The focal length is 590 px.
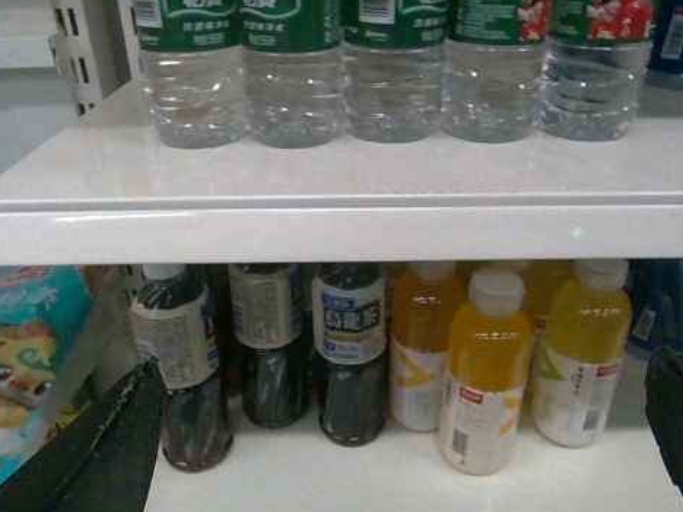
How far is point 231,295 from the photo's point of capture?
52.6 cm

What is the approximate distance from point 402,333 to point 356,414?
0.09m

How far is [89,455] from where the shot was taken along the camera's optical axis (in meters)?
0.07

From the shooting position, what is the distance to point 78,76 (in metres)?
0.63

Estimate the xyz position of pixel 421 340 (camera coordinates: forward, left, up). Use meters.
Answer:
(0.502, -0.068, -0.073)

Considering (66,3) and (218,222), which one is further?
(66,3)

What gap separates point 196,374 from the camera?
0.47m

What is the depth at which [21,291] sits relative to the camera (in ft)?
1.96

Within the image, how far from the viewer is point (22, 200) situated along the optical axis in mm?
320

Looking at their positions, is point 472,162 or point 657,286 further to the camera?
point 657,286

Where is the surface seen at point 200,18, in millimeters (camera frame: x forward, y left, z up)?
(345, 83, 140)

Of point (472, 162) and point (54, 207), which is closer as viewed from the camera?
point (54, 207)

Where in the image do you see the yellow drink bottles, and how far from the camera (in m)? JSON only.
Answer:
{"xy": [488, 365], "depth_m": 0.451}

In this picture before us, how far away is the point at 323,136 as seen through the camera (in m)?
0.39

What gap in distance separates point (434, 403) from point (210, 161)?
0.30 metres

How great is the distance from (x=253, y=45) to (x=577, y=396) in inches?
15.12

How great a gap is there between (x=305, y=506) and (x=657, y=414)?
0.44 meters

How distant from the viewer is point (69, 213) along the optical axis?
313mm
